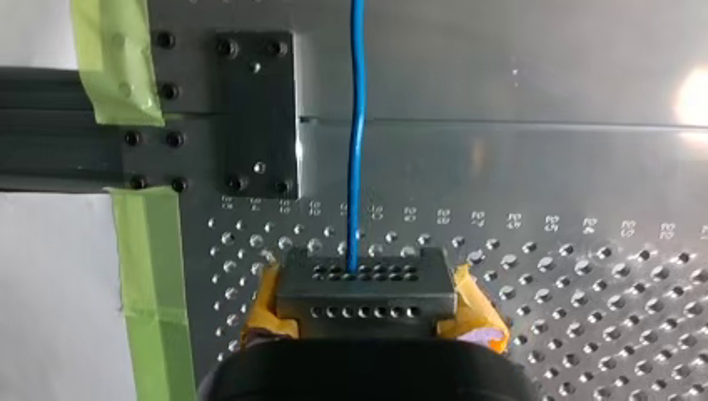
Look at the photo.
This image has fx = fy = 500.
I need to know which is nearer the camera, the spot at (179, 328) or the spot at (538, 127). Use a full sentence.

The spot at (179, 328) and the spot at (538, 127) differ in depth, and the closer of them is the spot at (538, 127).

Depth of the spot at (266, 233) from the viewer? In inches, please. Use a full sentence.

The distance between the camera and the spot at (266, 233) comes out to 12.9 inches.

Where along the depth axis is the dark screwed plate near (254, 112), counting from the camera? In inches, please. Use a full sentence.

Along the camera's viewing axis, the dark screwed plate near (254, 112) is 11.9 inches out.

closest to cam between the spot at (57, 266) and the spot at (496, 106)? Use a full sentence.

Weighing the spot at (57, 266) against the spot at (496, 106) for camera distance, the nearer is the spot at (496, 106).

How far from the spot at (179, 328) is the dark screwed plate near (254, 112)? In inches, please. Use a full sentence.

The dark screwed plate near (254, 112) and the spot at (179, 328) sit about 6.6 inches from each other.

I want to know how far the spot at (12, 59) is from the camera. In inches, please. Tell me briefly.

The camera depth at the spot at (12, 59) is 12.8 inches.

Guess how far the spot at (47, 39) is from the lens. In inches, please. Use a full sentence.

The spot at (47, 39) has a depth from the camera of 12.5 inches.

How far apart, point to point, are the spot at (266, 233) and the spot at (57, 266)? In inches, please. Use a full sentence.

The estimated distance from the spot at (57, 266) to the spot at (266, 233) is 6.6 inches.

